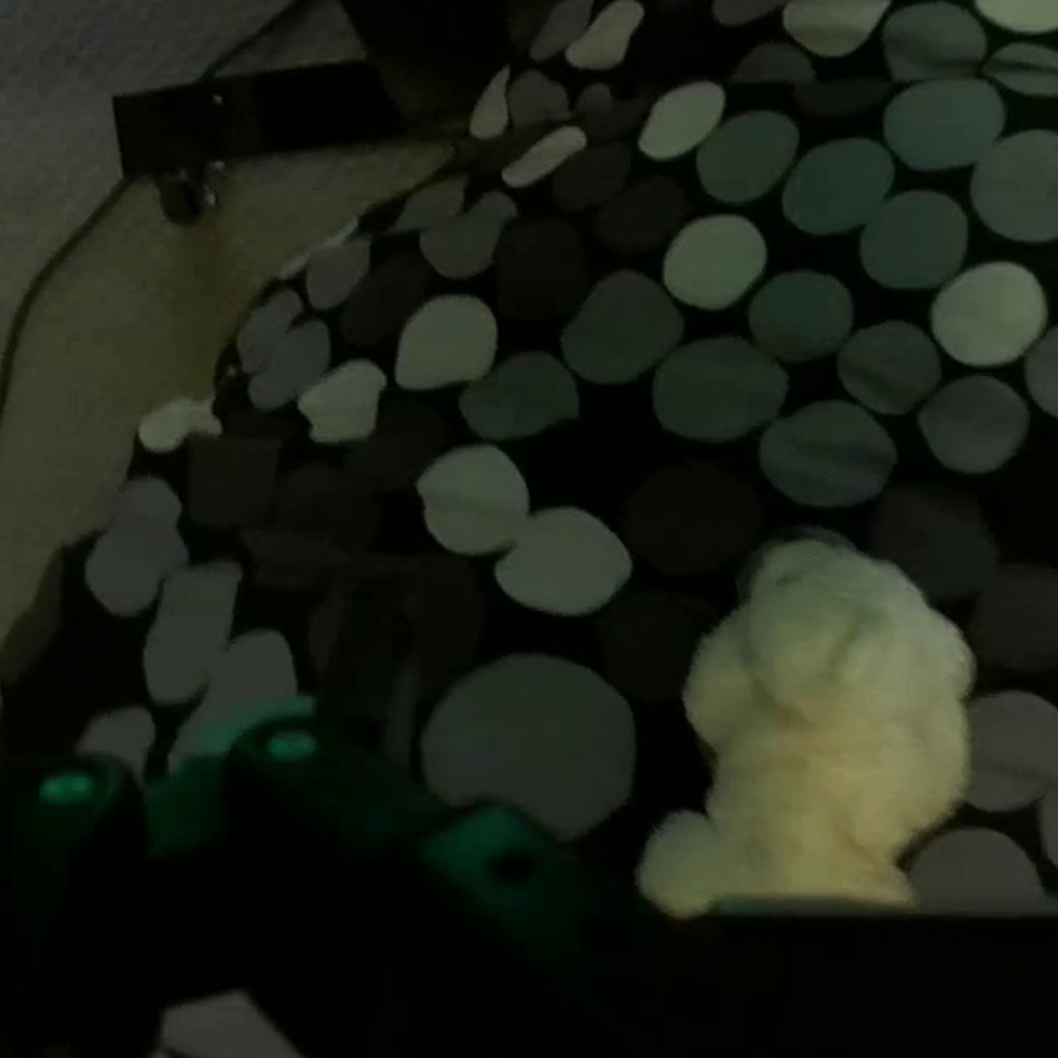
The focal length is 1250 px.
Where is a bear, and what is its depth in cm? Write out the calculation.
Location: (834, 730)
Endpoints: (686, 710), (970, 780)
Size in the image = √((970 - 686)² + (780 - 710)²) = 292 px
Physical size ≈ 10.7 cm
Distance from the camera = focal length × physical size / size in the image = 1250 × 10.7 / 292 = 45.8 cm
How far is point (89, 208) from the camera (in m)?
1.266
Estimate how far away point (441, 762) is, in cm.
53.0
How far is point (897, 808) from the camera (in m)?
0.449
